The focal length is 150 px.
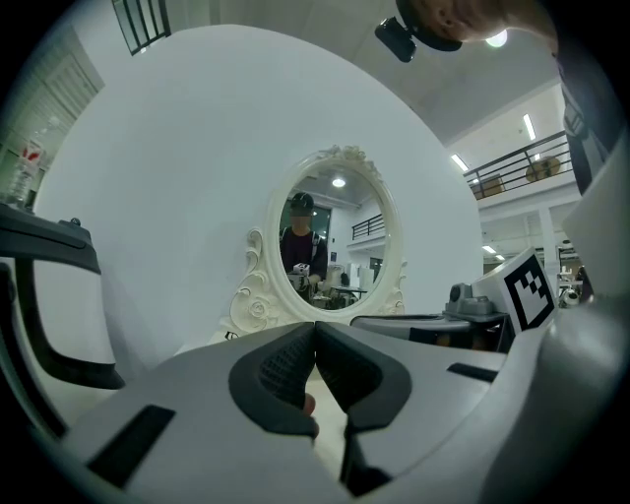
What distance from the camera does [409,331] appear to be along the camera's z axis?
0.305 feet

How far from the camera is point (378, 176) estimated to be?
588 millimetres

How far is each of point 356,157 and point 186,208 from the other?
26.49 inches

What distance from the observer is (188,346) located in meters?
0.36

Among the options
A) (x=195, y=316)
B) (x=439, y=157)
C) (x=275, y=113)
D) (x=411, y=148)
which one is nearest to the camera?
(x=195, y=316)

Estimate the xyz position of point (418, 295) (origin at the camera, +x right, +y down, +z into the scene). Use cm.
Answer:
(51.2, 22.2, 62.9)

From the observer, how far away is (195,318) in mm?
383

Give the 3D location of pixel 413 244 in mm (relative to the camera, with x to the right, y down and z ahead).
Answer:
(476, -29, 638)

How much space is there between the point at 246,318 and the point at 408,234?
73.2cm

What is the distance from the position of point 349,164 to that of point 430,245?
60.3cm

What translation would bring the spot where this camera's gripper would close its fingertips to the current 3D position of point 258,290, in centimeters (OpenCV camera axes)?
(-17.5, 6.7, 31.2)

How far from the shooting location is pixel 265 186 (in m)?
0.47

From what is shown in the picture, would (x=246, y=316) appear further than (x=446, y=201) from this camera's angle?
No

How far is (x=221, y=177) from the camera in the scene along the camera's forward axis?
0.43 m

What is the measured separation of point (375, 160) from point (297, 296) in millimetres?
674

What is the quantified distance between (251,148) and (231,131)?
0.417 ft

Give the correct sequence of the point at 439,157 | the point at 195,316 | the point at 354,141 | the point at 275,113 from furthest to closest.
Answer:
the point at 439,157
the point at 354,141
the point at 275,113
the point at 195,316

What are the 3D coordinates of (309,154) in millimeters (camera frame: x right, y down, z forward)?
(-19, -369, 510)

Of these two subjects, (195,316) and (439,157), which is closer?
(195,316)

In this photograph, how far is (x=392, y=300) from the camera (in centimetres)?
56.4

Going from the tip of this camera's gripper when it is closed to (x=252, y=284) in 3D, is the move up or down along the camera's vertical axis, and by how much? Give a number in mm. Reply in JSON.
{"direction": "down", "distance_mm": 48}

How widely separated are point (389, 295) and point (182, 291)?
0.75 meters

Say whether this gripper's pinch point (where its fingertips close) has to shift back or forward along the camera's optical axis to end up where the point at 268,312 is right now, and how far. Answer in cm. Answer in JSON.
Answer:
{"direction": "forward", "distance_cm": 31.0}

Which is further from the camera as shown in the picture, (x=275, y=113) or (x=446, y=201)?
(x=446, y=201)

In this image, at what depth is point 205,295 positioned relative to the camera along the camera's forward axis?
401 mm

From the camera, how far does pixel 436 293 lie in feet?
2.27

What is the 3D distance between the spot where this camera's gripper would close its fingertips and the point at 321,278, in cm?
42.7
